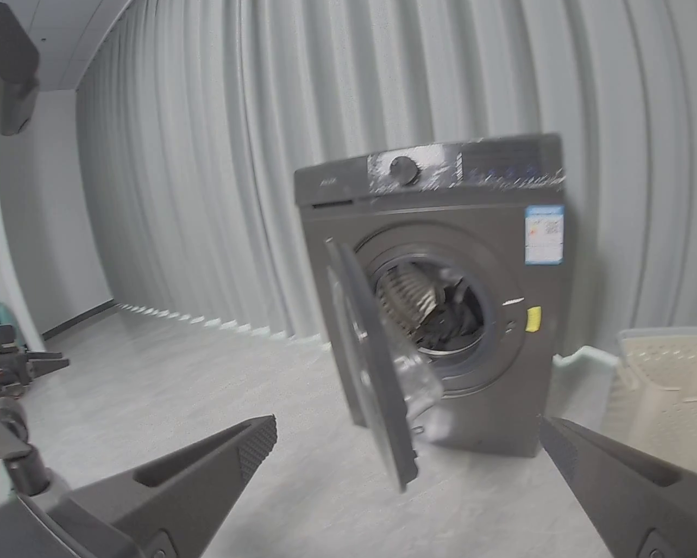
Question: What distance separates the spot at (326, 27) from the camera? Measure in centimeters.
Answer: I'd say 97.4 centimeters.

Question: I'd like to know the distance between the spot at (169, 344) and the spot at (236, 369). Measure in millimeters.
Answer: About 836 millimeters apart.

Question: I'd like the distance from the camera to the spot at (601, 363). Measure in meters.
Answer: The depth is 0.843 meters.

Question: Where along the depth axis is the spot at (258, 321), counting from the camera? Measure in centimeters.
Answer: 181.0 centimeters.

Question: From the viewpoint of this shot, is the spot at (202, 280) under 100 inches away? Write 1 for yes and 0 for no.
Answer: 1

